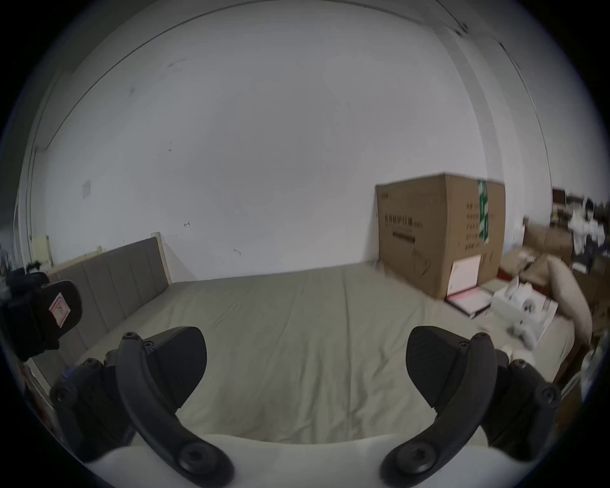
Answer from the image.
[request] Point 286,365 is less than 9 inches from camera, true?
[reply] nope
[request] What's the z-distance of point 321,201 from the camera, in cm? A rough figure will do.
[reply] 108 centimeters
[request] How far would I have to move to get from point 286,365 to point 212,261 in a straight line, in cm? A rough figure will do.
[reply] 91 centimeters
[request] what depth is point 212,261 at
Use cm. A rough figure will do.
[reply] 109 centimeters
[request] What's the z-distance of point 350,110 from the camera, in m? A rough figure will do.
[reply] 0.95 meters
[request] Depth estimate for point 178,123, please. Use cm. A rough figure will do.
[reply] 85 centimeters
